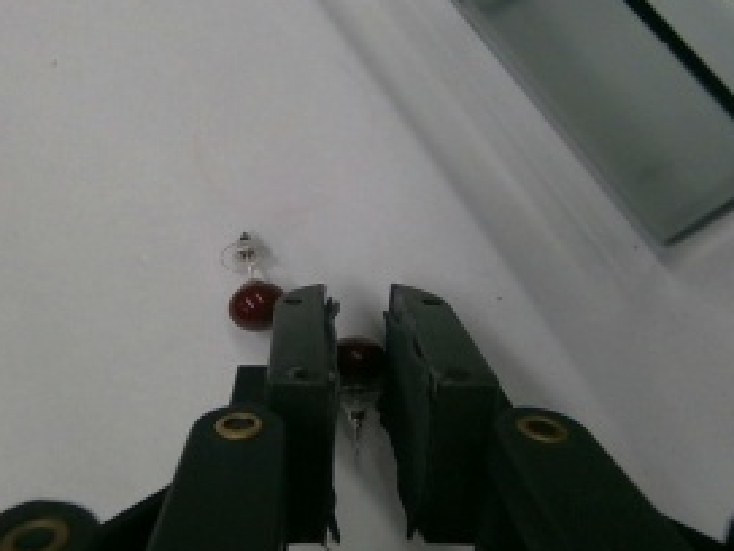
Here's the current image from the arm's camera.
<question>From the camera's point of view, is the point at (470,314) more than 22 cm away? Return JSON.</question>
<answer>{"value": false}</answer>
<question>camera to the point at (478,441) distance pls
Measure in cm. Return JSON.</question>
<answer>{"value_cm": 7.1}</answer>
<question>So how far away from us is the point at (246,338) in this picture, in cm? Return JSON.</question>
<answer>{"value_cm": 11.4}</answer>
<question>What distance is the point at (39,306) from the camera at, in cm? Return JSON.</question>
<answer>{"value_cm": 11.8}</answer>
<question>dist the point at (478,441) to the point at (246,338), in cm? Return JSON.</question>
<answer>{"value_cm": 5.7}</answer>
